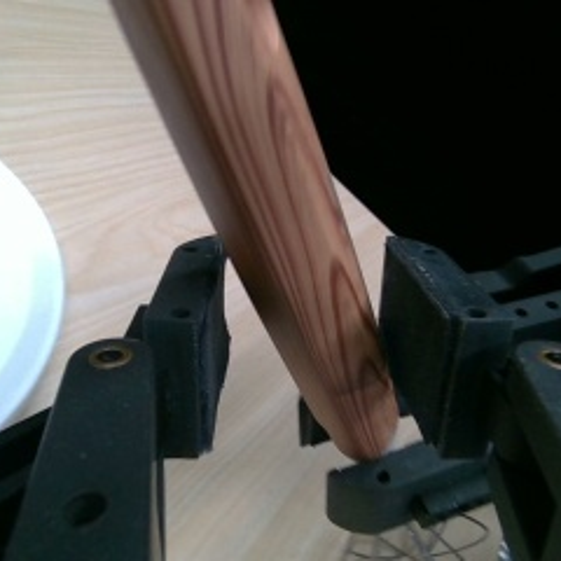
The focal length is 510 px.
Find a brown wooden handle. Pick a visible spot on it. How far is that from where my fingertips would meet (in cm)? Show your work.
Where the fingertips would meet: pixel (316, 289), depth: about 11.2 cm
Brown wooden handle: pixel (206, 43), depth: about 6.4 cm
Ahead = object depth - fingertip depth = 6.4 - 11.2 = -4.8 cm
Right of the fingertips: about -1.8 cm
Down from the fingertips: about -3.2 cm
Distance = sqrt(ahead^2 + right^2 + down^2) = sqrt((-4.8)^2 + (-1.8)^2 + (-3.2)^2) = 6.0 cm
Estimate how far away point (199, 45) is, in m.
0.064
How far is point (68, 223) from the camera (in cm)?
25.8
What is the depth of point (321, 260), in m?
0.081
